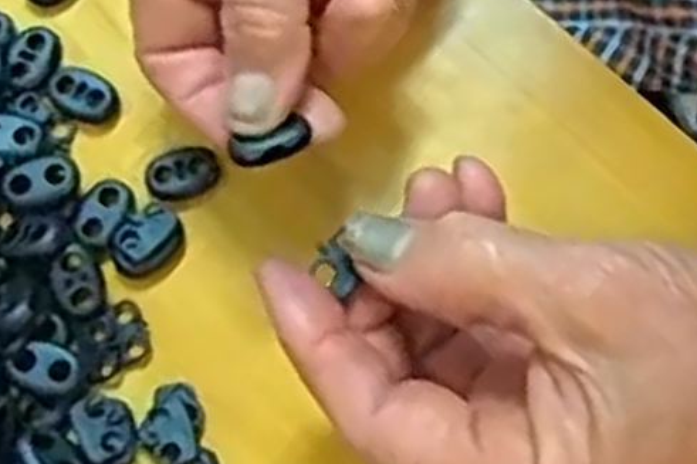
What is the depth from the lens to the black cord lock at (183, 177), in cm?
33.2
